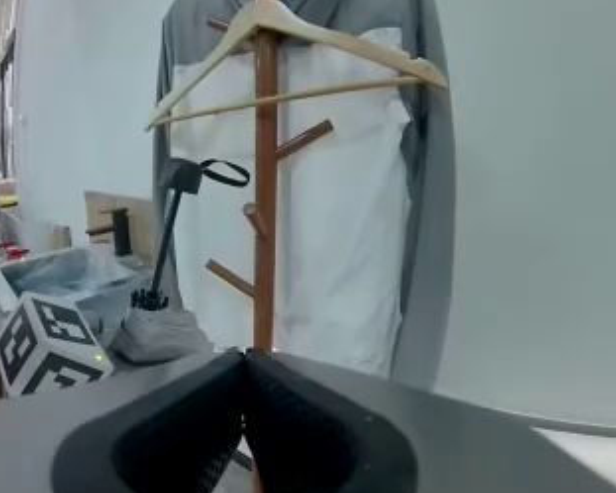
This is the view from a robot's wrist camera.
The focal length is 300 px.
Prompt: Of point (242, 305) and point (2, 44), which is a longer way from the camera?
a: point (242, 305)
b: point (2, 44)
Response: b

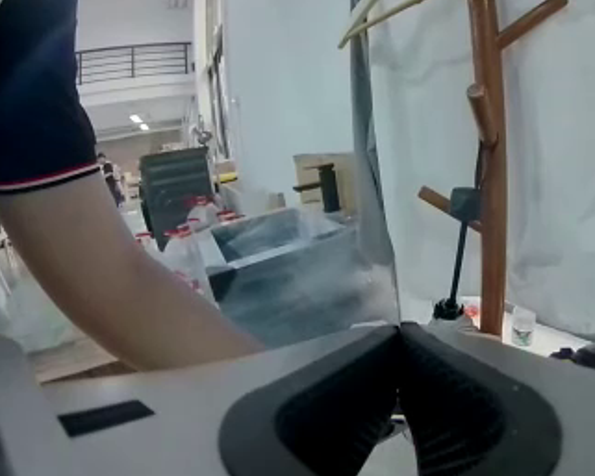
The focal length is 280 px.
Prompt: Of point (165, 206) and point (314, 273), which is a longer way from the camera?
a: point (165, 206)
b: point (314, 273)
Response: a

